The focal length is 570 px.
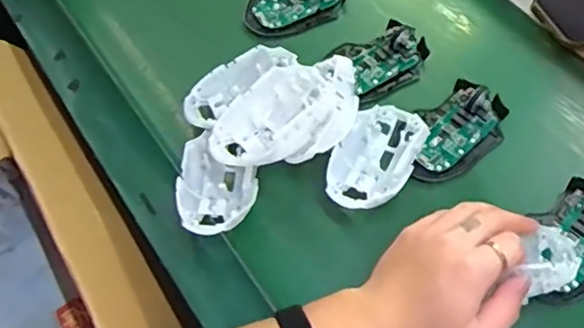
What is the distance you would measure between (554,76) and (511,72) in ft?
0.141

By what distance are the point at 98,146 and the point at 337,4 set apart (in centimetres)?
29.2

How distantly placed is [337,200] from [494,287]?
14.1 centimetres

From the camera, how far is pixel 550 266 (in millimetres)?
409

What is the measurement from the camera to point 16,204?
61.2 centimetres

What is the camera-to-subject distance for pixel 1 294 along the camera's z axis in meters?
0.588

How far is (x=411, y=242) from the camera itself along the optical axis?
1.385 ft

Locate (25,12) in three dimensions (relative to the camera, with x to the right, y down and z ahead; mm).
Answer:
(-308, -175, 659)

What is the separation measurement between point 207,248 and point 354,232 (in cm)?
12.9

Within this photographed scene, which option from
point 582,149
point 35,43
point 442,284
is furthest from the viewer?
point 35,43

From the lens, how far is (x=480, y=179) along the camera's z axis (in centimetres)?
51.9

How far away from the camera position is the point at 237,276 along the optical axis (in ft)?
1.620

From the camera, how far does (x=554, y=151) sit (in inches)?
20.76

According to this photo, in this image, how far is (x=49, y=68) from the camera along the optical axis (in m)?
0.605

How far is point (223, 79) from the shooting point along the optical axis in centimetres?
55.3

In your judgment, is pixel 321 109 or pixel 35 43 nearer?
pixel 321 109

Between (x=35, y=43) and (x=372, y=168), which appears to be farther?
(x=35, y=43)

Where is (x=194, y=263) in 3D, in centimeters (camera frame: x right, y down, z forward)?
(-8.5, 8.7, 49.5)

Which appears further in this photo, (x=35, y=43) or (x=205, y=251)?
(x=35, y=43)

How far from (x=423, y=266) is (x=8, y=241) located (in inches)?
16.94

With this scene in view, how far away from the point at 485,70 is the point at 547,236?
190mm

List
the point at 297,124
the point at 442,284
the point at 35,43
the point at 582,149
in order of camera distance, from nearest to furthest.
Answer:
the point at 442,284
the point at 297,124
the point at 582,149
the point at 35,43

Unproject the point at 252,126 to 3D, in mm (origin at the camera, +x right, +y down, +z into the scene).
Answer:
(-35, -34, 507)
